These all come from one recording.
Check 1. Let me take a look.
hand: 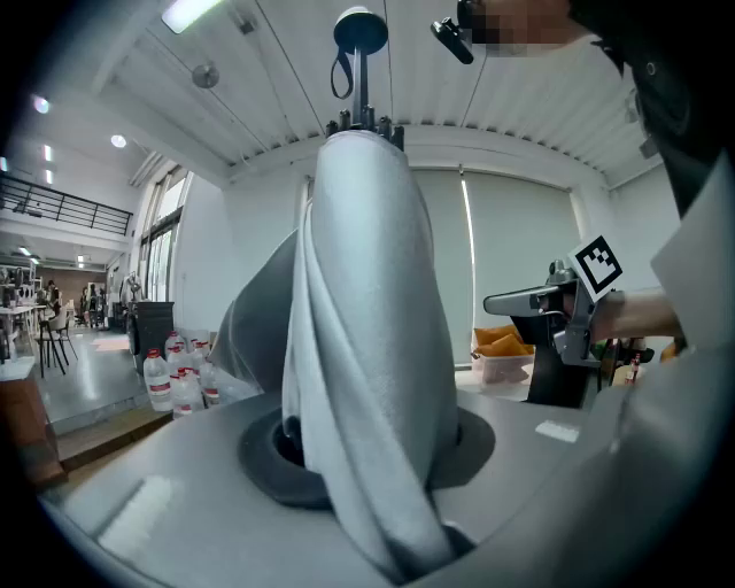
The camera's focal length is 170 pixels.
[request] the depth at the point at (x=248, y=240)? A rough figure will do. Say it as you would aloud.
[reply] One hundred sixty-five centimetres
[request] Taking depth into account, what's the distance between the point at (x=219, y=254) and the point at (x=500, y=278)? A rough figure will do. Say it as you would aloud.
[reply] Three hundred nineteen centimetres
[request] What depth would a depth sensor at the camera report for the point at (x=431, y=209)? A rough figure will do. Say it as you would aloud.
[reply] One hundred sixty-three centimetres
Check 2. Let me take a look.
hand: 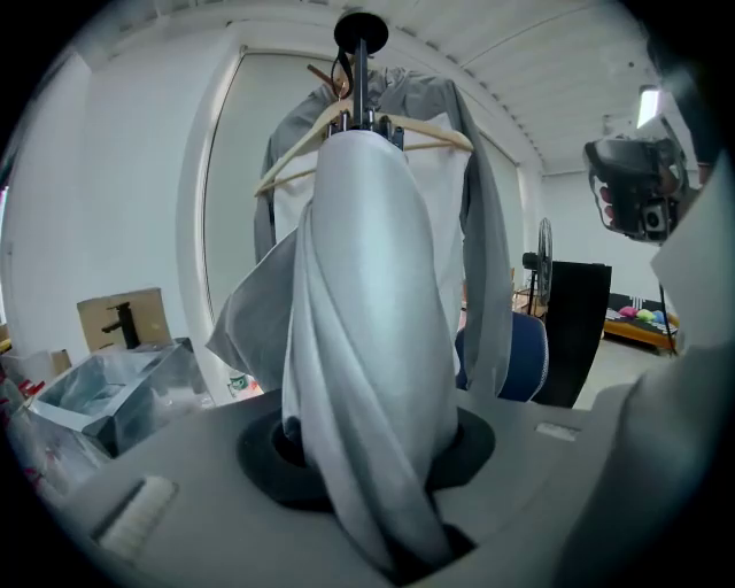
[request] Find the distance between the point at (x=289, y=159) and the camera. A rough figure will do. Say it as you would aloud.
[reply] Twenty-nine centimetres
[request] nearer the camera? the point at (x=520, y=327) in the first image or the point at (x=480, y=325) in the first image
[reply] The point at (x=520, y=327) in the first image
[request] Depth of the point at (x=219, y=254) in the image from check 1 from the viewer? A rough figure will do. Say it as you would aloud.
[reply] One hundred seventy-two centimetres
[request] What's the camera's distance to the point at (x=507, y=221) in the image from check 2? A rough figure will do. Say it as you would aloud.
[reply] One hundred seventy-seven centimetres
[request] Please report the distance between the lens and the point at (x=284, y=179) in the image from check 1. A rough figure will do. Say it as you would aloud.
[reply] One hundred sixty-two centimetres
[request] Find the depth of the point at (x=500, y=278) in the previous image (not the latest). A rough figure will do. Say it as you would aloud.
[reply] One hundred fifty-three centimetres
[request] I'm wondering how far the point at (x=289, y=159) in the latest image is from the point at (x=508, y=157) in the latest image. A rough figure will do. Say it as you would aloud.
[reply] Three hundred ten centimetres
